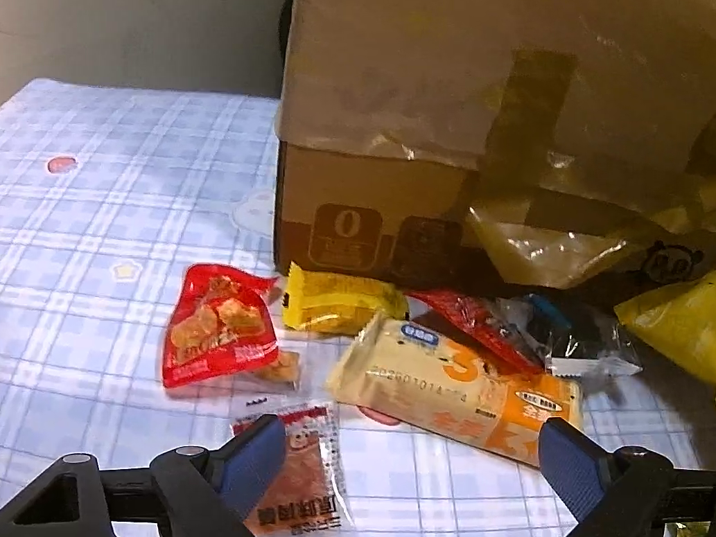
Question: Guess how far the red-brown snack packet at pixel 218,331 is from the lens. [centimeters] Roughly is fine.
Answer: It's 23 centimeters away.

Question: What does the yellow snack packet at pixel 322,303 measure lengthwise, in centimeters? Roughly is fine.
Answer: It's about 7 centimeters long.

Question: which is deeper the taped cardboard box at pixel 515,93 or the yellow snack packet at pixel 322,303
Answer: The yellow snack packet, I'd say.

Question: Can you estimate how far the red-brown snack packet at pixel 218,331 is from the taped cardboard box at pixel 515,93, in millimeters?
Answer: About 175 millimeters apart.

